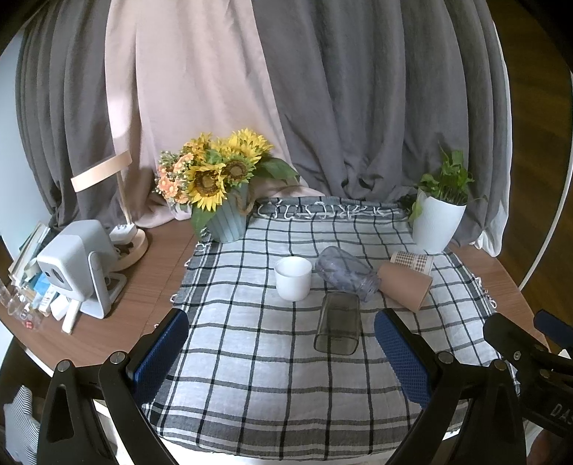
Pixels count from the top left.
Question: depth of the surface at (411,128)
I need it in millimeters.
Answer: about 534 millimetres

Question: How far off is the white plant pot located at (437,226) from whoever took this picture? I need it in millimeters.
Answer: about 470 millimetres

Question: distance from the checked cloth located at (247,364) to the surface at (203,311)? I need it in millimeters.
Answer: about 140 millimetres

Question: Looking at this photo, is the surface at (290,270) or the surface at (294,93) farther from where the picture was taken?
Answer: the surface at (294,93)

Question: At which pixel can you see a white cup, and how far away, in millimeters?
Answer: (292,277), 375 millimetres

